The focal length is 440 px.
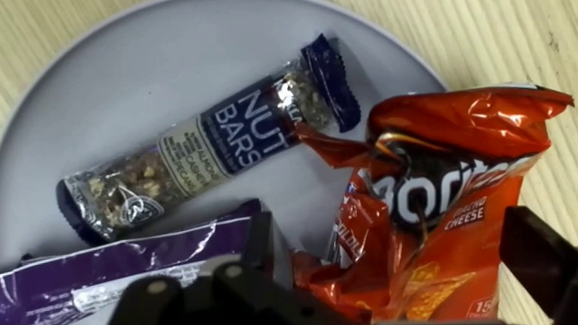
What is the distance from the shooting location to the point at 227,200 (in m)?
0.23

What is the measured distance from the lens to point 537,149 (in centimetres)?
16.9

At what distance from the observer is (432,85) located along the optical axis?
20.9 cm

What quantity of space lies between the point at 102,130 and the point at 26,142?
37mm

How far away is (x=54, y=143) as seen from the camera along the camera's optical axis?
227 mm

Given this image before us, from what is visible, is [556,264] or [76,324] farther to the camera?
[76,324]

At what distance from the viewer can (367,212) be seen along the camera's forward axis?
20.0 cm

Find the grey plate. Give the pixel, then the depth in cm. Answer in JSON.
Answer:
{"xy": [99, 98], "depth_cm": 22.3}

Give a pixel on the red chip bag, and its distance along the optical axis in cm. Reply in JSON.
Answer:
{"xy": [446, 201], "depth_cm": 15.1}

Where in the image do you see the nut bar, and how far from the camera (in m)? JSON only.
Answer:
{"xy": [206, 149], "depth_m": 0.208}

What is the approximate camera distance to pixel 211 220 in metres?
0.22

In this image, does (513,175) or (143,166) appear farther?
(143,166)

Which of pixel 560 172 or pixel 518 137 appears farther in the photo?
pixel 560 172

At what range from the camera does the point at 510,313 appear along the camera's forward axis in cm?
24.4

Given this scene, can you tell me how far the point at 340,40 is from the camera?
0.699 ft

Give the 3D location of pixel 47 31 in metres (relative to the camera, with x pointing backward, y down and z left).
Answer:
(-0.223, -0.065, 0.119)

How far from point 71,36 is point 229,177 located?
0.344 ft

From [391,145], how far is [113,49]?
0.15 metres

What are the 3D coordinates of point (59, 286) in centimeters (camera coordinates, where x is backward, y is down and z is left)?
(-20.9, 5.9, 10.8)

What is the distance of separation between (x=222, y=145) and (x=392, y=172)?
8.9 centimetres
